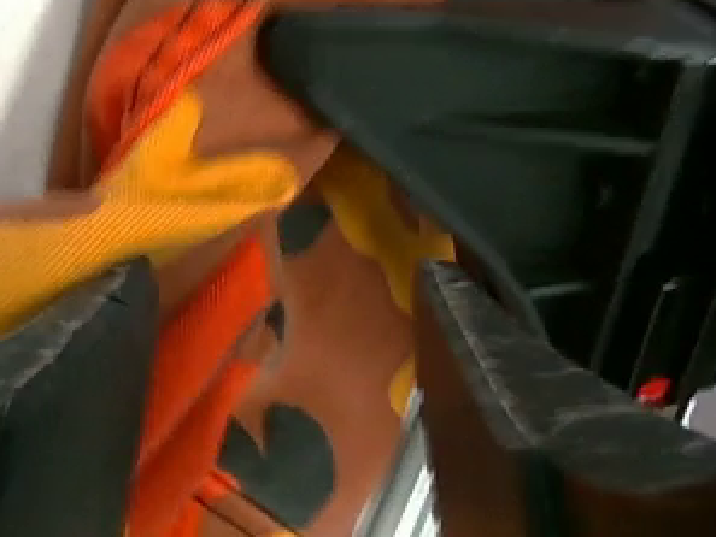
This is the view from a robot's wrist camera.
Which is further into the scene, the point at 459,210 or the point at 254,54? Answer: the point at 459,210
Tell me the distance from the viewpoint to the point at 370,157. Answer: 18.4 centimeters
Depth estimate for the point at 666,215, please. Answer: 19.7 centimeters
In three-dimensional space, how far apart are the point at 329,3 and the point at 666,215? Answer: 8.3 centimeters
What distance is there between the point at 512,266 and the point at 459,210? Answer: 1.9 centimeters
From where the camera is, is the point at 329,3 the more distant one compared to the point at 512,266? True or false? Answer: false
Could you estimate how far the point at 61,10 is from the camera? Answer: 19.3 centimeters
